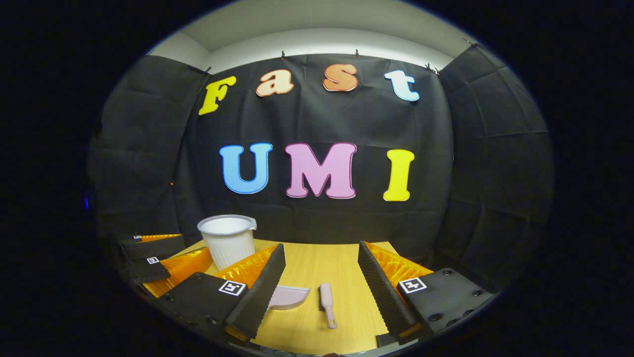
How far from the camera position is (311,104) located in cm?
53.9

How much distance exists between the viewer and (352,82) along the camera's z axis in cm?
51.9

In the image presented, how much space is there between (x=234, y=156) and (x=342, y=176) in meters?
0.438

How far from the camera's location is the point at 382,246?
534 millimetres

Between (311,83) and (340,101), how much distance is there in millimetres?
156

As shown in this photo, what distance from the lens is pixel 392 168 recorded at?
1.754ft

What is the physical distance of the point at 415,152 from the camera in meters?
0.518

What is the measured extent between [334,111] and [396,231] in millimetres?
579

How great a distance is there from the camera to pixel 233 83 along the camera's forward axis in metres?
0.541

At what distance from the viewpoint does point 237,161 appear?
1.899 ft

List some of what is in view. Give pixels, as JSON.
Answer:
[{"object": "small broom", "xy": [327, 303]}]

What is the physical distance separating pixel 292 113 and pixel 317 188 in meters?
0.334

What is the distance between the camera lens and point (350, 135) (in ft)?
1.761

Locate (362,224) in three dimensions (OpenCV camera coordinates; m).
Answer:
(0.169, 0.179, 0.560)

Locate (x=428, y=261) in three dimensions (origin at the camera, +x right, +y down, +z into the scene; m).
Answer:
(0.547, 0.445, 0.547)
